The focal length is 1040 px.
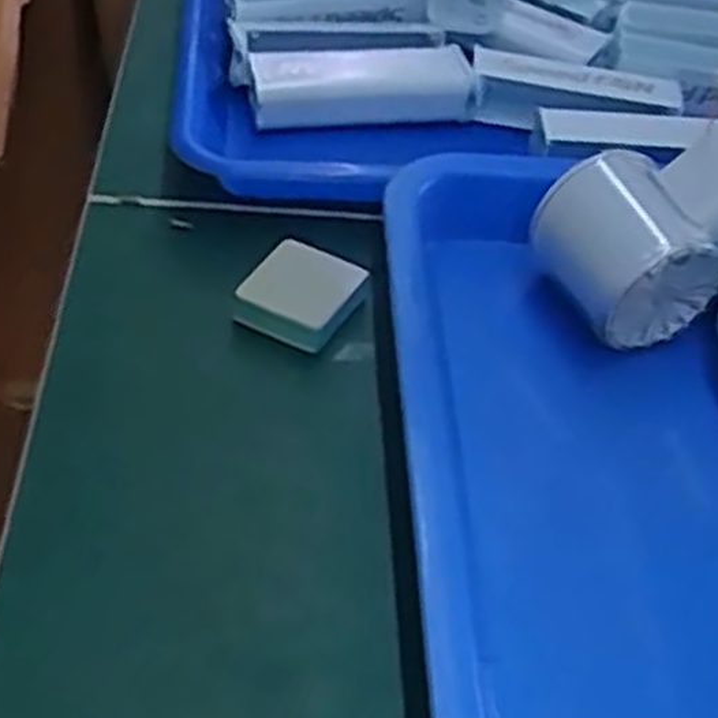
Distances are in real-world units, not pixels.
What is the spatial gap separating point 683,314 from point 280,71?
213mm

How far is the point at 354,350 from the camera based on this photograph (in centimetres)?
39.7

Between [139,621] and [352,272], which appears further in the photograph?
[352,272]

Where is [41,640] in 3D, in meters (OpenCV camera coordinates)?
(-0.093, 0.082, 0.308)

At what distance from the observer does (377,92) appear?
1.609 ft

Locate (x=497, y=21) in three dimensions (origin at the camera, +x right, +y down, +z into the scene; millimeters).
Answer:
(70, -169, 528)

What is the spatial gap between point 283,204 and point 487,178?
8.8cm

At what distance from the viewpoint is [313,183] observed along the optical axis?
441mm

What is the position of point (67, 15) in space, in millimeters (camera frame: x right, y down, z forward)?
(-154, -182, 577)

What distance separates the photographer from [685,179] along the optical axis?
0.390 metres

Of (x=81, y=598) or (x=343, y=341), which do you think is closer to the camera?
(x=81, y=598)

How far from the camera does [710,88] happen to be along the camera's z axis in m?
0.505

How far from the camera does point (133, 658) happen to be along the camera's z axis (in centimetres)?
30.7

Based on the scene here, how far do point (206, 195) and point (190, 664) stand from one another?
0.215 metres

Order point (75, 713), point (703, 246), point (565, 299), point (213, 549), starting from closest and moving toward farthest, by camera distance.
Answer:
point (75, 713)
point (213, 549)
point (703, 246)
point (565, 299)

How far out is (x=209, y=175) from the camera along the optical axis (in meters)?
0.440

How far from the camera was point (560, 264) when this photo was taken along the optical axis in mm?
416

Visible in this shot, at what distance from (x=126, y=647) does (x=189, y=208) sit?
0.669 feet

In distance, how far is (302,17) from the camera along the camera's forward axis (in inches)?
20.38

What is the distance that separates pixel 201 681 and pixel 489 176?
0.775ft

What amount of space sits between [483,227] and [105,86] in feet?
0.884

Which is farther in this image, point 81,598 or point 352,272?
point 352,272

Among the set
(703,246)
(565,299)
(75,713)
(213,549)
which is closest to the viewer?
(75,713)
